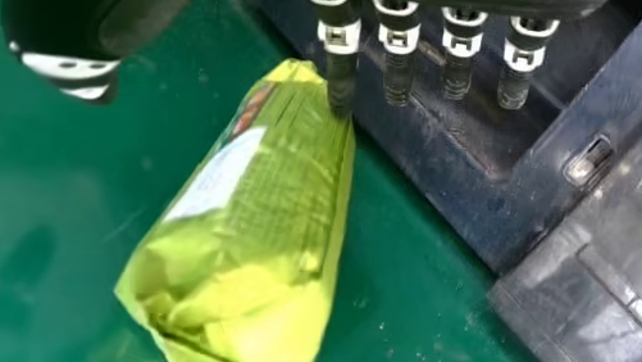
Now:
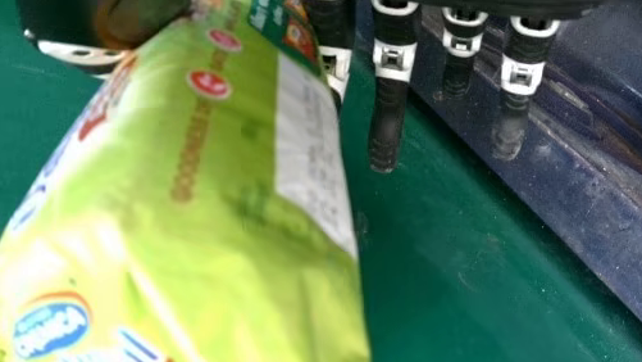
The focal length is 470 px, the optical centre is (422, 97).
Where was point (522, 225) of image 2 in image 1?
[372, 156]
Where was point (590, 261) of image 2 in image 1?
[423, 187]
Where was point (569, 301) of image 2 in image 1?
[404, 216]
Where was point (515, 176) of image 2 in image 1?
[367, 117]
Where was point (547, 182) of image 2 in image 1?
[392, 123]
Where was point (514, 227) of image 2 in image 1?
[365, 158]
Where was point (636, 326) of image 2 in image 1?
[461, 242]
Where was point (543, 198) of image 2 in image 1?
[389, 135]
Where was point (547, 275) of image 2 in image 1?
[388, 196]
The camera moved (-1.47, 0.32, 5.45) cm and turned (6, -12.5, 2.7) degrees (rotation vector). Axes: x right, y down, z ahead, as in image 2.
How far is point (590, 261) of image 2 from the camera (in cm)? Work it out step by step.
Match in image 1: (423, 187)
Lens distortion: too large to triangulate
Estimated depth ≈ 18.9 cm
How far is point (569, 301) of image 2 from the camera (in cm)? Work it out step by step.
Match in image 1: (404, 216)
Lens distortion: too large to triangulate
Estimated depth ≈ 18.0 cm
